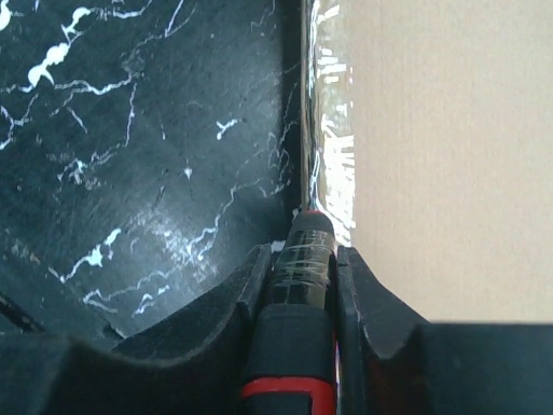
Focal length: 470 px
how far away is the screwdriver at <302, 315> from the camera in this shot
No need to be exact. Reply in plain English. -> 10 cm, roughly.
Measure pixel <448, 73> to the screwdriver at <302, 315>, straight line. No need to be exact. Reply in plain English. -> Just about 22 cm.
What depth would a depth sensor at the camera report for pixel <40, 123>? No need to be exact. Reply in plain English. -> Depth: 28 cm.
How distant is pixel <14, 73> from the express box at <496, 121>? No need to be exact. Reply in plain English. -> They're about 28 cm apart.
